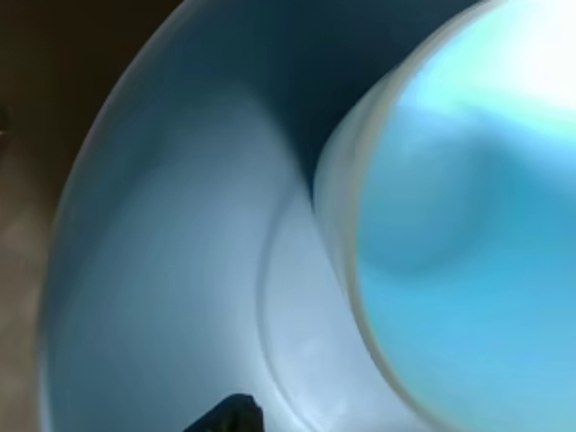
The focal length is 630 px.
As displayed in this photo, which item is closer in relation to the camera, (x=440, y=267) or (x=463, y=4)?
(x=463, y=4)

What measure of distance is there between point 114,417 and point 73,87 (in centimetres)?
7.8

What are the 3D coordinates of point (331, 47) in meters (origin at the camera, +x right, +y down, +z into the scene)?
(0.011, -0.041, 0.150)

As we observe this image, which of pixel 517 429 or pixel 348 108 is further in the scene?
pixel 348 108

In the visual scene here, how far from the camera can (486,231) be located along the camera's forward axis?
171 millimetres

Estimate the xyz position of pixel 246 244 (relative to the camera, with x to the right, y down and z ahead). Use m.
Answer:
(-0.010, 0.007, 0.167)

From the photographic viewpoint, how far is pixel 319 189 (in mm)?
162

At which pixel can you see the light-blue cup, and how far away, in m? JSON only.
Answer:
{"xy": [571, 206], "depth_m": 0.138}

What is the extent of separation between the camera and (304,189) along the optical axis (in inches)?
6.61

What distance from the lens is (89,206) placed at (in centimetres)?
12.1

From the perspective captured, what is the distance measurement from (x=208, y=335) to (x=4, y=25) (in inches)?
3.40

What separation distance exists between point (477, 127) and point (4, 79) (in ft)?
0.39

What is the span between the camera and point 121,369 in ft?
0.47

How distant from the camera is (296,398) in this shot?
0.576 feet

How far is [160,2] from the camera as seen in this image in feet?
0.53

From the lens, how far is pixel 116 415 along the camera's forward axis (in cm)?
14.0

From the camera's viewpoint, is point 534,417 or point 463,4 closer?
point 534,417

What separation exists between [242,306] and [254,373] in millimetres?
19
